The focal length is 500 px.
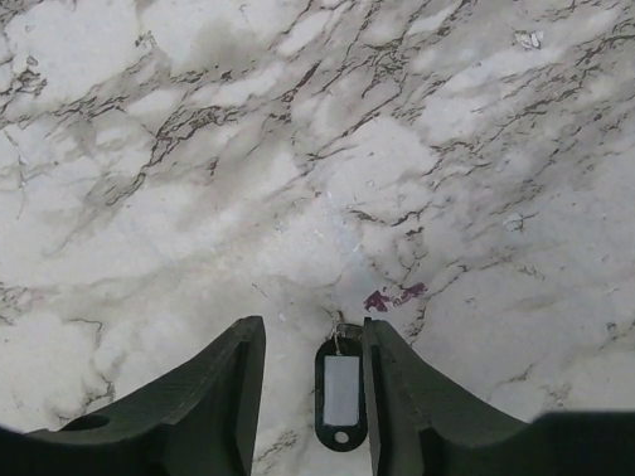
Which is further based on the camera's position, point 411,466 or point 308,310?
point 308,310

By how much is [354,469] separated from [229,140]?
0.476 ft

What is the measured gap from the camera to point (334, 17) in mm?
195

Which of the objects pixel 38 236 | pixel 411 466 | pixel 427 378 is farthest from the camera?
pixel 38 236

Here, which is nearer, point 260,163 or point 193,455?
point 193,455

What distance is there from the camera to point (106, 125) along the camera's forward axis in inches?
8.21

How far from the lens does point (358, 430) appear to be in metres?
0.199

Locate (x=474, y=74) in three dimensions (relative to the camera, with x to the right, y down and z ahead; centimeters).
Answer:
(6.0, -6.2, 18.9)

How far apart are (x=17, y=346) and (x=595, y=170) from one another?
25.1cm

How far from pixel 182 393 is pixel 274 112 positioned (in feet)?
0.447

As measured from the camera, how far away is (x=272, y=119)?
0.655 ft

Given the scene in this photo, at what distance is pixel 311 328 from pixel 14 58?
166mm

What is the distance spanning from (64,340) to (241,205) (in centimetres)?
9.8

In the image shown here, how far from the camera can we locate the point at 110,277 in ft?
0.692

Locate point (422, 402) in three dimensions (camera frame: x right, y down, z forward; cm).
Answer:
(1.8, 2.8, 8.2)

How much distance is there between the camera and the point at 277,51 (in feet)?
0.651

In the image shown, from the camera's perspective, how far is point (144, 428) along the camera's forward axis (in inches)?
2.69

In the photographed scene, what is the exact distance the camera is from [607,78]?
183 mm

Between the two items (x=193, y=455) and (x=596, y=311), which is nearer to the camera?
(x=193, y=455)

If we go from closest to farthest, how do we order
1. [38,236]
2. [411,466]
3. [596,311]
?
[411,466]
[596,311]
[38,236]

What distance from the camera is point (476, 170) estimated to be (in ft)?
0.625

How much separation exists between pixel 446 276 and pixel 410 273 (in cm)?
1.4

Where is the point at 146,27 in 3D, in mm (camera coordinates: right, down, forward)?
(-68, -84, 205)
